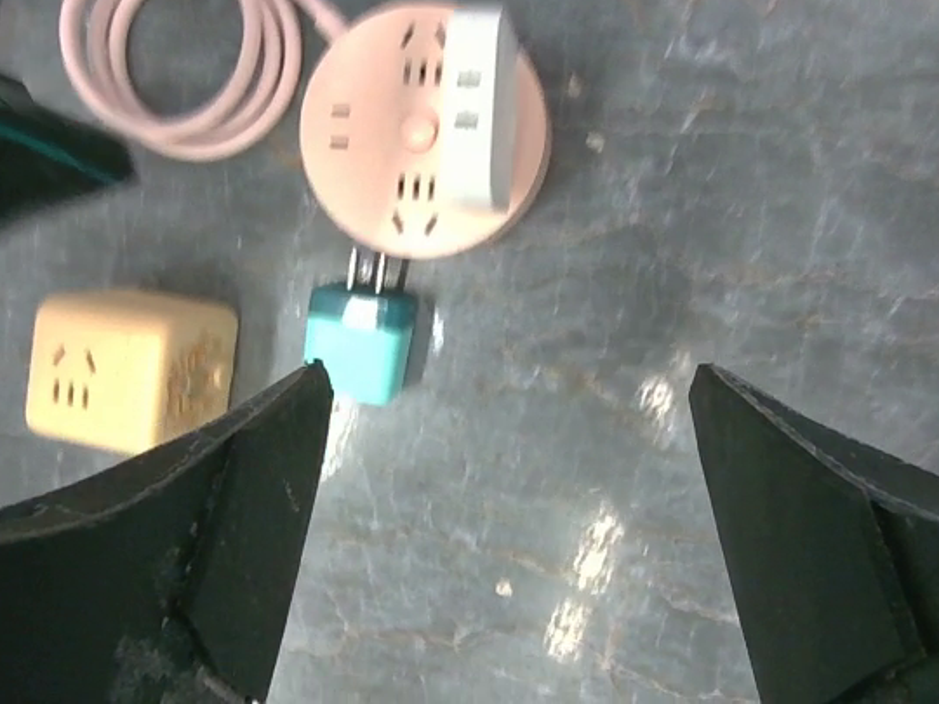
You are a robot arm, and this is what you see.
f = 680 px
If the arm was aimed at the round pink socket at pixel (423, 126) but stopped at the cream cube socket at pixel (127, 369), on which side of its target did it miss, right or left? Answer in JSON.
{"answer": "left"}
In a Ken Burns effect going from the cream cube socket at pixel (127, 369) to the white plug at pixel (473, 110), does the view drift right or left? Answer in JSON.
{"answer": "right"}
